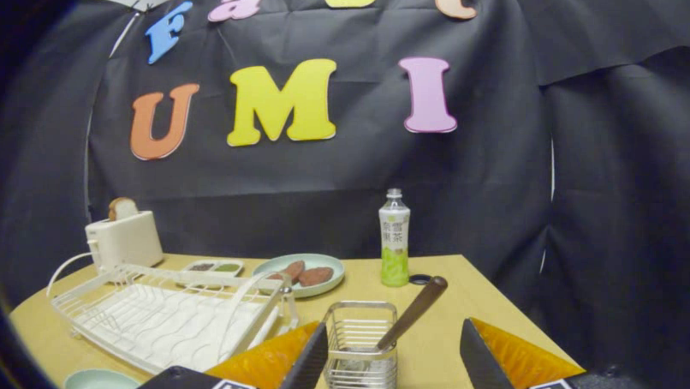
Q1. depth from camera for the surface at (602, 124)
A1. Close to 0.495 m.

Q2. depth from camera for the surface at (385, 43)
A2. Close to 0.811 m.

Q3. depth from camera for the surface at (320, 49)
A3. Close to 0.815 m.

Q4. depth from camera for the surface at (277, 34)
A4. Close to 0.807 m.

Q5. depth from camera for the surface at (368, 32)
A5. Close to 0.811 m.

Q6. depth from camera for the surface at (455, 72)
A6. Close to 0.779 m.

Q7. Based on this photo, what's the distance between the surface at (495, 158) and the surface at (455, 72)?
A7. About 0.361 m.

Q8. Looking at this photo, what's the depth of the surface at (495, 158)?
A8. Roughly 0.795 m from the viewpoint.

